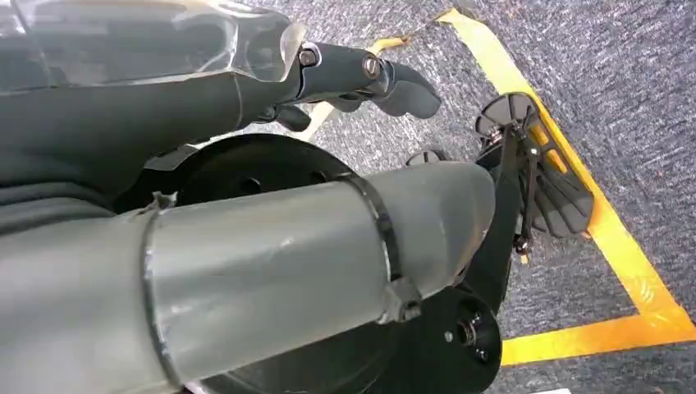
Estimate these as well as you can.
Q1. Which has more distance from the camera: the spot at pixel (652, 345) or the spot at pixel (375, 29)? Use a full sentence.
A1. Comparing the spot at pixel (652, 345) and the spot at pixel (375, 29), the more distant object is the spot at pixel (375, 29).

Q2. Which has more distance from the camera: the spot at pixel (680, 289) or the spot at pixel (566, 294)? Use a full sentence.
A2. Comparing the spot at pixel (680, 289) and the spot at pixel (566, 294), the more distant object is the spot at pixel (566, 294).

Q3. Which has more distance from the camera: the spot at pixel (499, 103) or the spot at pixel (440, 134)? Use a full sentence.
A3. Comparing the spot at pixel (499, 103) and the spot at pixel (440, 134), the more distant object is the spot at pixel (440, 134).

Q4. I'd like the distance from the camera to the spot at pixel (672, 282). A rough figure will do. Use a full sentence.
A4. The distance between the lens and the spot at pixel (672, 282) is 18 inches.

Q5. Estimate how far the spot at pixel (680, 289) lies from the spot at pixel (652, 345) in the physical scene. A rough figure will do. Use a full sentence.
A5. The distance of the spot at pixel (652, 345) from the spot at pixel (680, 289) is about 4 inches.

